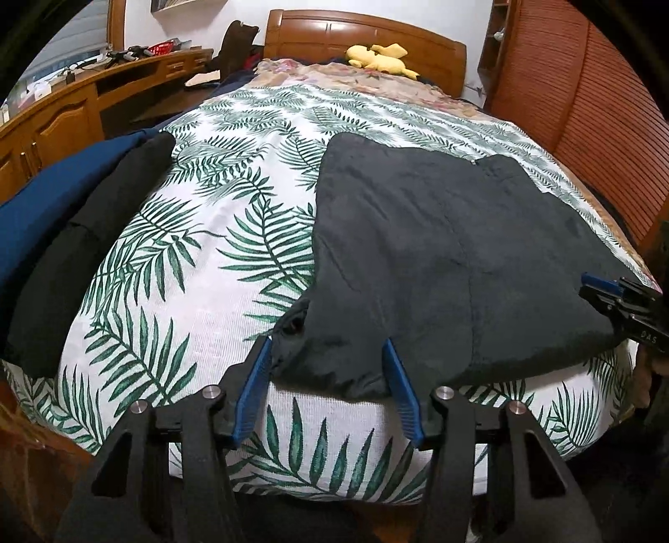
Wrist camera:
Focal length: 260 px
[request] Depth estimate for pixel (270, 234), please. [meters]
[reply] 0.19 meters
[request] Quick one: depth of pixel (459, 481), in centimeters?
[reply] 4 centimeters
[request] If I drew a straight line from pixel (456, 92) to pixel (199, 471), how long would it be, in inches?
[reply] 86 inches
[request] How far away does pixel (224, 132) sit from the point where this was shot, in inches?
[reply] 14 inches
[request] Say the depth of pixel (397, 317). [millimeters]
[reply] 125 millimeters
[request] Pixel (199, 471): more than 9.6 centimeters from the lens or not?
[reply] No
